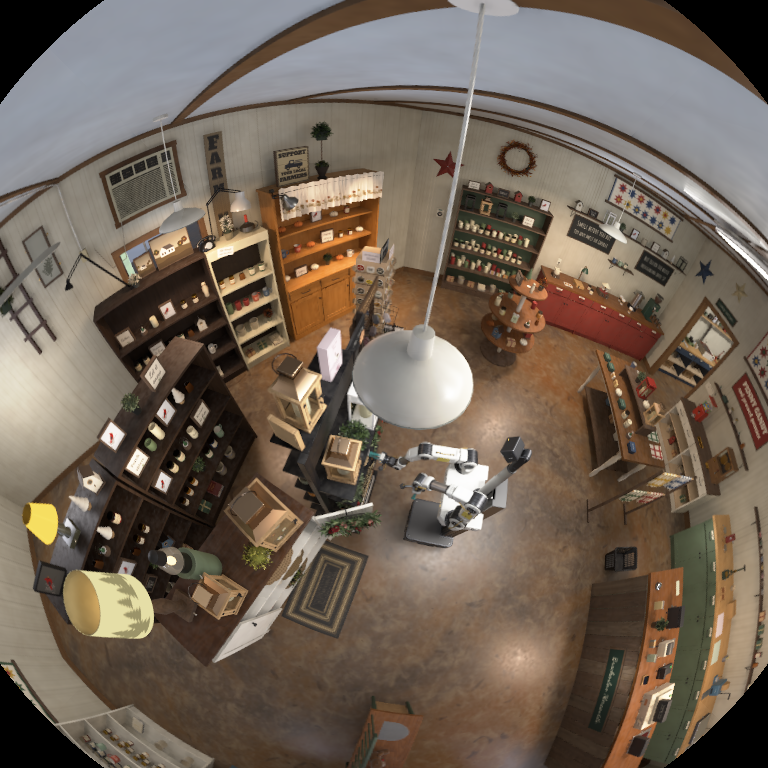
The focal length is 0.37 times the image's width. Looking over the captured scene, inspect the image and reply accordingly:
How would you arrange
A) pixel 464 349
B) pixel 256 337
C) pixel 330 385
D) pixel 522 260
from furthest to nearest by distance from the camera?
pixel 522 260 → pixel 464 349 → pixel 256 337 → pixel 330 385

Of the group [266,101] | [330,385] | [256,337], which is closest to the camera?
[330,385]

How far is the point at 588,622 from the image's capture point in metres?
1.773

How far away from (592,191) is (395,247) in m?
3.646

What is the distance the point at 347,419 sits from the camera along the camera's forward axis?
67.73 inches

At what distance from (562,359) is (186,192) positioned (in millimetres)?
5657

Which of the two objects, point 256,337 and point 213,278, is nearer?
point 213,278

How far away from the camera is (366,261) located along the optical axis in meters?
2.364

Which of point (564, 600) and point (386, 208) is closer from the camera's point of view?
point (564, 600)

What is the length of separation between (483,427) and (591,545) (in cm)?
207.3

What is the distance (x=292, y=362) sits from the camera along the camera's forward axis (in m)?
0.990

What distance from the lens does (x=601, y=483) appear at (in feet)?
9.358

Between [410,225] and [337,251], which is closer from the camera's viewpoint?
[337,251]

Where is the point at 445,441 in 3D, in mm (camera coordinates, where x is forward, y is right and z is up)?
(3169, 700, -655)

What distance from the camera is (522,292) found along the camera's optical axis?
9.930ft

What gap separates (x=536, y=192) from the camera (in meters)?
3.402

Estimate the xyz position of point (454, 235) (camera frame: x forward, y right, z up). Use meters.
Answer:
(4.447, 1.232, 2.596)

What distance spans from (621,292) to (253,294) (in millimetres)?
6355

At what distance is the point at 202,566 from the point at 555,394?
4413 mm

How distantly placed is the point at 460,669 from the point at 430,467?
2.211 metres

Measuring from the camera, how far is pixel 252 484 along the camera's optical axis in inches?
47.81

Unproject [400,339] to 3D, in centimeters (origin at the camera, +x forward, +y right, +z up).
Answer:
(80.6, 4.7, 12.6)

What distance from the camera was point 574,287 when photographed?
13.213 feet
